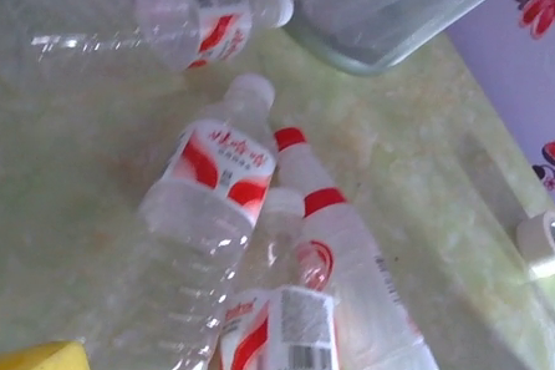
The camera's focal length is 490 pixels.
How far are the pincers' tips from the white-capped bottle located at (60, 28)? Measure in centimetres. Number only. 26.5
